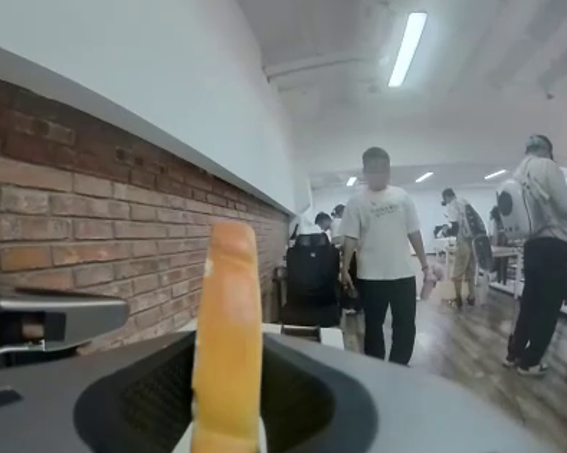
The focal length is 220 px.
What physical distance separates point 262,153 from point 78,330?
158.3cm

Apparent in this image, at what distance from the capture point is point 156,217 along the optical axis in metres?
0.650

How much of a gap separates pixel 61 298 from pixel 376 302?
1.700 m

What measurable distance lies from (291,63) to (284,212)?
1752 millimetres

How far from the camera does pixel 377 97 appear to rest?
308.0 centimetres

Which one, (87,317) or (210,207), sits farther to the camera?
(210,207)

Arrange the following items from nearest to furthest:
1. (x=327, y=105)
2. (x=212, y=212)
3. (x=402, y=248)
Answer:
(x=212, y=212) → (x=402, y=248) → (x=327, y=105)

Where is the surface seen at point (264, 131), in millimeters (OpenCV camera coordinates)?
(-138, -765, 1668)

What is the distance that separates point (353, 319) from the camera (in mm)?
2632

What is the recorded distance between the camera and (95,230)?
0.419 meters

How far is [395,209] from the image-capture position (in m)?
1.444

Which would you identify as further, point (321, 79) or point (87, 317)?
point (321, 79)

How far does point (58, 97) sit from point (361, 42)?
2827mm

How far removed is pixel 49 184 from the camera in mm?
297

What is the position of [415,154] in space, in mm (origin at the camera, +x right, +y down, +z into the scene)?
(2088, -1102, 3199)

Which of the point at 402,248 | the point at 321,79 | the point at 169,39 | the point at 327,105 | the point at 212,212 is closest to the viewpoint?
the point at 169,39

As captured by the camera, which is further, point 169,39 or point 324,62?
point 324,62

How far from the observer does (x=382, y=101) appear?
3215mm

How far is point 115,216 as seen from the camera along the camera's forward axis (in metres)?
0.485

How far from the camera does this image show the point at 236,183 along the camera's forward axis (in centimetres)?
122.7

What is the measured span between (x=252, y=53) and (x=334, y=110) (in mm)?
2101

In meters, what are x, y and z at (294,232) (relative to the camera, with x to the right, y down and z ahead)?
(0.168, 0.088, 3.359)

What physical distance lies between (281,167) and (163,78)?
1.769 meters
